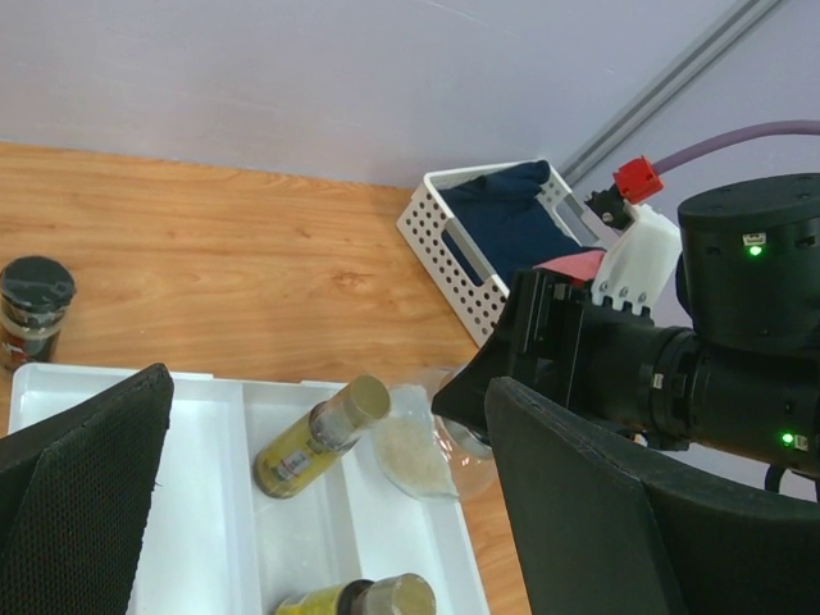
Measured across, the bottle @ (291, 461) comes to 0.035 meters.
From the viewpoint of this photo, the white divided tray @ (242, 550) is 0.395 meters away.
